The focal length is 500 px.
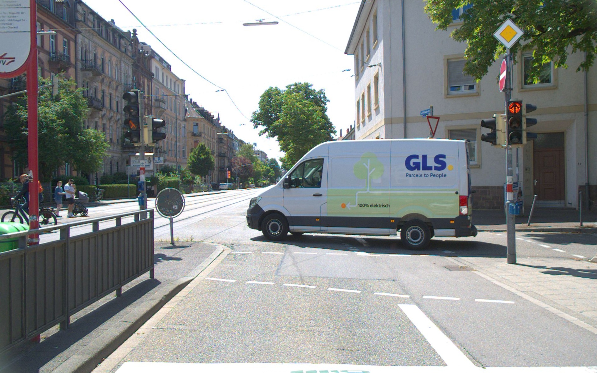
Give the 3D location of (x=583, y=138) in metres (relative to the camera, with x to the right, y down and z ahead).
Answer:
(11.22, -1.74, 20.12)

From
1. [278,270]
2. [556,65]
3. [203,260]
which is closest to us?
[278,270]

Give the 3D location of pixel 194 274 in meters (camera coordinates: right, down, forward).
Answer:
(-1.81, 1.44, 8.34)

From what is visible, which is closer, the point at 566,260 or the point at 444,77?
the point at 566,260

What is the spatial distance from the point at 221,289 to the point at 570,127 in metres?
18.4

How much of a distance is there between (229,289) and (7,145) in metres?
37.6

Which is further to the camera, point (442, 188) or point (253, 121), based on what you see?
point (253, 121)

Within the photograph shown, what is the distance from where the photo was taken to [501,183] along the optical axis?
21.6 metres

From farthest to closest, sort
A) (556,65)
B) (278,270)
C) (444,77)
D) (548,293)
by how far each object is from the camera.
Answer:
(444,77) → (556,65) → (278,270) → (548,293)

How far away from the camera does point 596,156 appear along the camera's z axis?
1990cm

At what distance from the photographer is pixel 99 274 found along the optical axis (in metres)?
5.49

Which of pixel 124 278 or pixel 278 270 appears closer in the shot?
pixel 124 278

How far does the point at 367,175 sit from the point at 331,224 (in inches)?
59.0

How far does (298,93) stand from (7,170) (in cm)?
2777

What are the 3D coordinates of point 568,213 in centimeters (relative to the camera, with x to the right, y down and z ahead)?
(1014, 107, 1919)

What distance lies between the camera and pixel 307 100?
6195 cm

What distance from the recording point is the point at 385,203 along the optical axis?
479 inches

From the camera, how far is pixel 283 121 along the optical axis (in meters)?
53.0

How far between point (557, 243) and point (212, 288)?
8817mm

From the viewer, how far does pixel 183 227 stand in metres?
17.2

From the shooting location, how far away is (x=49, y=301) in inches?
175

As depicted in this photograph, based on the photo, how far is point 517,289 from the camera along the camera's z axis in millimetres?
7490

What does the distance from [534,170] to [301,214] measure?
1331cm
